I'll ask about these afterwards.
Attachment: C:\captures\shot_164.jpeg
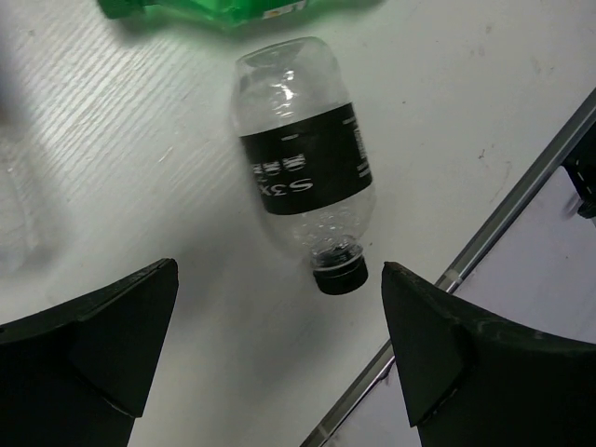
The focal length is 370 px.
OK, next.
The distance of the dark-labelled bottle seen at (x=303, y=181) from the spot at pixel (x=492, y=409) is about 4.8 in.
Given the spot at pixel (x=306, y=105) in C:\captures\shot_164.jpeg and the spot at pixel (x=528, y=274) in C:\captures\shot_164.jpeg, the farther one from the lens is the spot at pixel (x=528, y=274) in C:\captures\shot_164.jpeg.
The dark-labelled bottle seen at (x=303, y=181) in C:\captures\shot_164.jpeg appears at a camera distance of 6.8 in.
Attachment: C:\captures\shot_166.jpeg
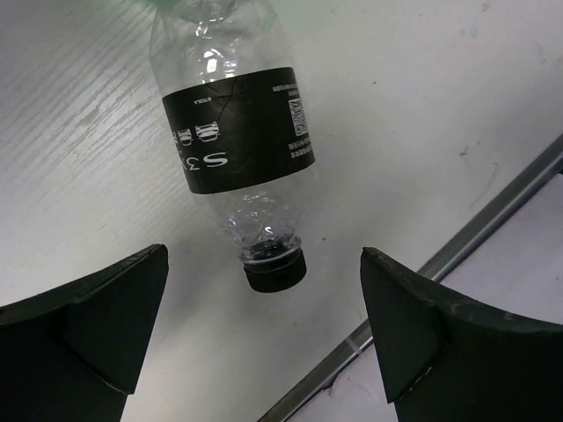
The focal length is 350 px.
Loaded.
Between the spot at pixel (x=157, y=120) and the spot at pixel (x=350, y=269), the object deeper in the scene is the spot at pixel (x=350, y=269).
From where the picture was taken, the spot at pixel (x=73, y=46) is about 6.5 in away.
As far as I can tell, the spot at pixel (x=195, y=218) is 7.7 in from the camera.
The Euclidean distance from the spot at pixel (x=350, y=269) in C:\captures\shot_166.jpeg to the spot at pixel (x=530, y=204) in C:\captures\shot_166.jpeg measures 5.5 in.
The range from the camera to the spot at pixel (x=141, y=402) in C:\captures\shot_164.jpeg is 4.6 in.
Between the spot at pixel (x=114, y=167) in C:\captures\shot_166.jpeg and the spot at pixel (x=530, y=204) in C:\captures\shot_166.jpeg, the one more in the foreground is the spot at pixel (x=114, y=167) in C:\captures\shot_166.jpeg.
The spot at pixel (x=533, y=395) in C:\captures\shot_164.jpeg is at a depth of 2.2 in.
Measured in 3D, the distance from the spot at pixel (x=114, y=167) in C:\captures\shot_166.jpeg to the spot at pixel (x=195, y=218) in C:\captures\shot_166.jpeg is 2.0 in.
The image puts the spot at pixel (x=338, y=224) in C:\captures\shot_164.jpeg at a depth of 7.4 in.
